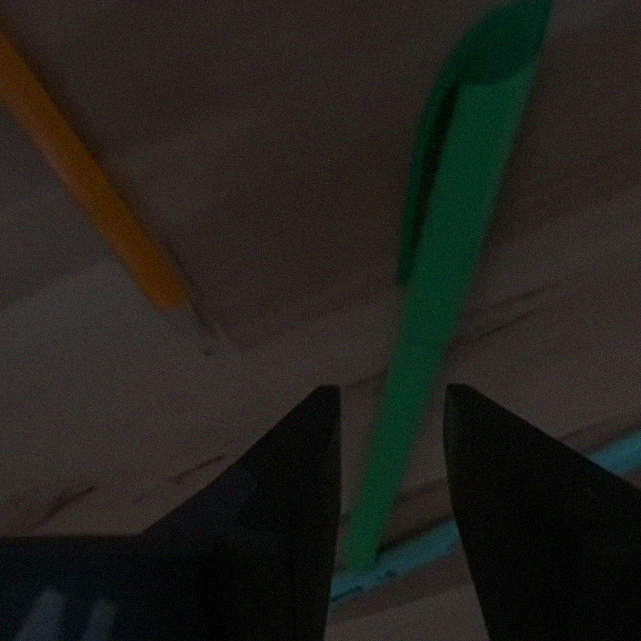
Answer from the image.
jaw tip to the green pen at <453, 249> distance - 3.1 cm.
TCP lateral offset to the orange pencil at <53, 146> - Left by 6.2 cm.
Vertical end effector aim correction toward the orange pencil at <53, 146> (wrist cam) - Up.
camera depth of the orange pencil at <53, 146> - 10.8 cm.
